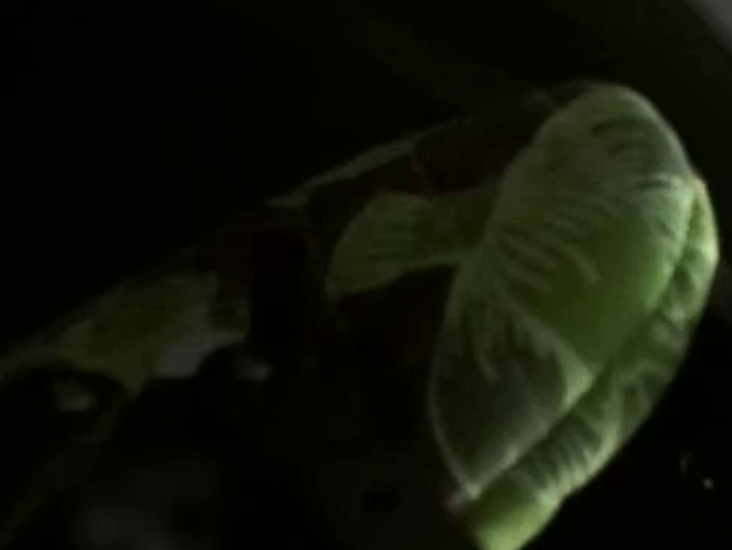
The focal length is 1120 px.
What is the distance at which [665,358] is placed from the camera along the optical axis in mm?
141

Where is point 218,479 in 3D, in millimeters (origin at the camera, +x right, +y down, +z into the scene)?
(-15, 21, 114)

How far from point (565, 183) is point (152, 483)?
0.067 metres

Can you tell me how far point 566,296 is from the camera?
13.8 cm

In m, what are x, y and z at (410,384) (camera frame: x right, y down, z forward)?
(0.005, 0.013, 0.140)

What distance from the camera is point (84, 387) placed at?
116 mm

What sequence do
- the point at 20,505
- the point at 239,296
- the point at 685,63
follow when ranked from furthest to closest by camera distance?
the point at 685,63, the point at 239,296, the point at 20,505

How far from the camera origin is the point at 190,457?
0.116 metres

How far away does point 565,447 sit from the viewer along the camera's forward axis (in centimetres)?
13.6

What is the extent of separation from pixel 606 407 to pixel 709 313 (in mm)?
30

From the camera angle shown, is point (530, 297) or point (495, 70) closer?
point (530, 297)

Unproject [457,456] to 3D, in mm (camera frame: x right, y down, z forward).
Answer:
(10, 21, 134)

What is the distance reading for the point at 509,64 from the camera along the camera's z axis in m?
0.254

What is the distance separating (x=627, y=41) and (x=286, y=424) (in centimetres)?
15.7

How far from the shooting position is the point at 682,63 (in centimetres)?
23.7

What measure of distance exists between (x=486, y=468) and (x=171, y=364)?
0.161 ft

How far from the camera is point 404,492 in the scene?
97 millimetres

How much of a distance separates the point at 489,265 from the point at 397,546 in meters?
0.061

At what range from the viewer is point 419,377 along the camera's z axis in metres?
0.140

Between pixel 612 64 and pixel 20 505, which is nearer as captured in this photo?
pixel 20 505

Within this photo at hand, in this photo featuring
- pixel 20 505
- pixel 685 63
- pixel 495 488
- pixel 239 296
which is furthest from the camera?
pixel 685 63
